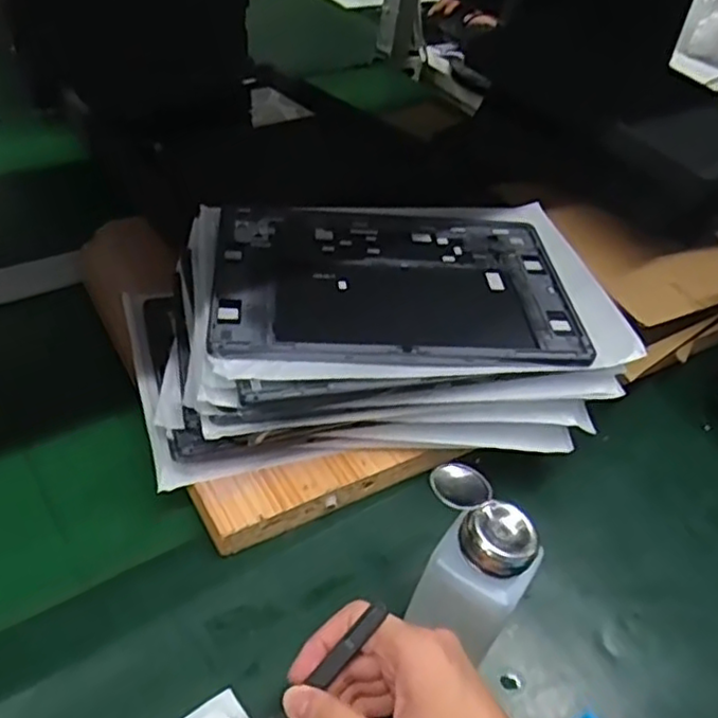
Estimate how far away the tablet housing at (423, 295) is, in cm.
51.3
